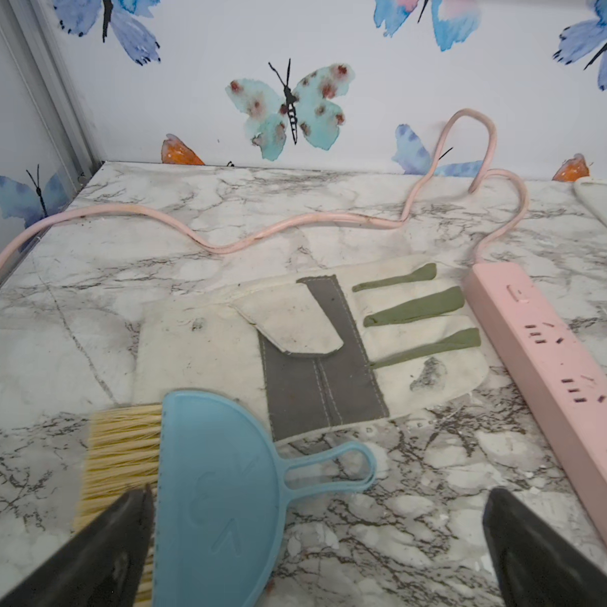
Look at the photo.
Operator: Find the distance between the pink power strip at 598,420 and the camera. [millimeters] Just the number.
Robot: 196
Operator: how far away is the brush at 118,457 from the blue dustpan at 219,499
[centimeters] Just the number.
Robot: 6.0
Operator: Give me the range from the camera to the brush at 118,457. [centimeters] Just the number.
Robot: 18.5
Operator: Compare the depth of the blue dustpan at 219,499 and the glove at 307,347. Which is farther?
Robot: glove
